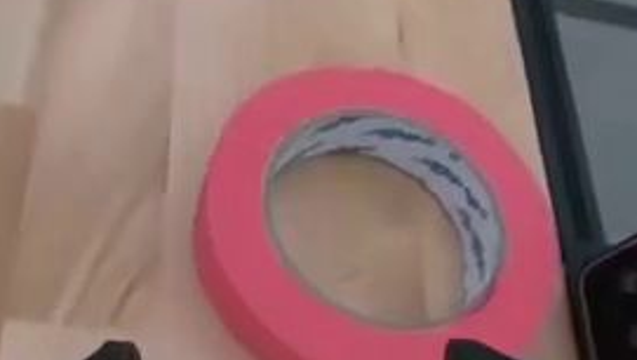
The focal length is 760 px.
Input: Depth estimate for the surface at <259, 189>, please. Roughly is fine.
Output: I'd estimate 24 cm.
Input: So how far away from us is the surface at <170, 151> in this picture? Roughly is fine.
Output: Roughly 27 cm.
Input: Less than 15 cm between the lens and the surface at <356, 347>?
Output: No
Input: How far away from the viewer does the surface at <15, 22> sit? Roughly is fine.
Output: I'd estimate 28 cm.
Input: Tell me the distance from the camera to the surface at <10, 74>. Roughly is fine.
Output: Looks like 26 cm.
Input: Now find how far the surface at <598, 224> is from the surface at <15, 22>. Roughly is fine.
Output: Roughly 23 cm in a straight line.
